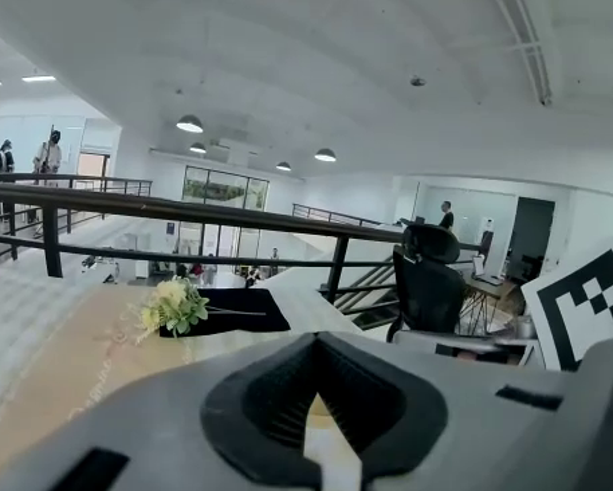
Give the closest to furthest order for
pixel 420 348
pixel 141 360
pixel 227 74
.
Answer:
pixel 420 348 < pixel 141 360 < pixel 227 74

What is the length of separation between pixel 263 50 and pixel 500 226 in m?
6.311

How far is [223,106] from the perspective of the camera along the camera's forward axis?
15.090ft

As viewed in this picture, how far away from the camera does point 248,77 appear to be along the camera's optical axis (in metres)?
3.411

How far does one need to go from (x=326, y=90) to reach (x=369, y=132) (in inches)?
72.10

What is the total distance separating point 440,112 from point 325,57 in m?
2.661

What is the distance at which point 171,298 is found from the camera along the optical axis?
422mm

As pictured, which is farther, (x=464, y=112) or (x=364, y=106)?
(x=364, y=106)

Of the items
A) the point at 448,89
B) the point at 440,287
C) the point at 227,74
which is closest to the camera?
the point at 440,287

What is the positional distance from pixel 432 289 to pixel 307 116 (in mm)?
5585

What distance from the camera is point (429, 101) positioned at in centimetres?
319.4

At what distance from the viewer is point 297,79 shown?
3466 millimetres

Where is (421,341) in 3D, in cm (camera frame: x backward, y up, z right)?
(-14.7, -8.1, 9.5)

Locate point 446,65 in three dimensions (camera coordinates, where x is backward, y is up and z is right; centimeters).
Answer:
(-209.3, 280.8, 218.3)

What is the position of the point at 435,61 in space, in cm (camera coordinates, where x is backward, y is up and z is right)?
(-210.7, 285.3, 199.9)

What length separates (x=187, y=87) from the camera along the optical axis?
3.625 meters

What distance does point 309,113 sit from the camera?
4.764 m

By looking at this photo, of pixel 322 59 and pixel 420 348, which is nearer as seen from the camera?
pixel 420 348

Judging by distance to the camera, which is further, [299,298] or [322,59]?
[322,59]

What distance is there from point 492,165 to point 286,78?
4.335 metres

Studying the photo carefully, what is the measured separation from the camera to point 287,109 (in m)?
4.687

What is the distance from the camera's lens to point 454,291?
646mm

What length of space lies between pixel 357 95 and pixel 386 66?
45.37 inches
